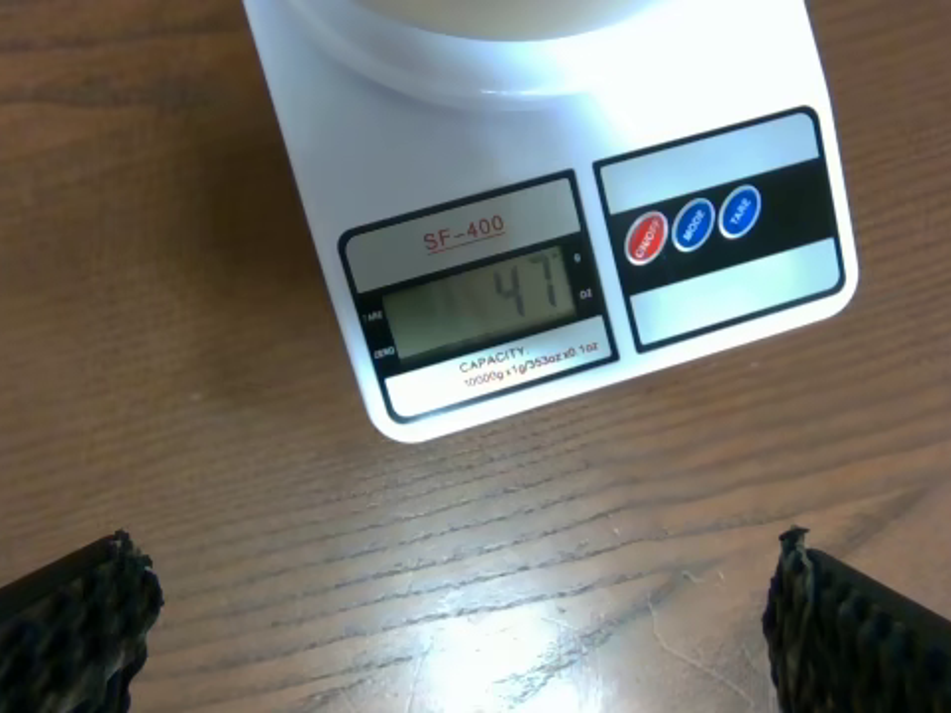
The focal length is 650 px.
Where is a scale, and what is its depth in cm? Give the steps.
Position in the image: (325, 119)
Edge pixels: (311, 228), (824, 78)
Span in pixels = √((824 − 311)² + (228 − 78)²) = 534 px
True span ≈ 14.8 cm
Depth = focal length × true span / span in pixels = 650 × 14.8 / 534 = 18.0 cm
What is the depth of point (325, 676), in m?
0.192
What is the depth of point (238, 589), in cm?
19.0
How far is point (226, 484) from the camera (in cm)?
18.9
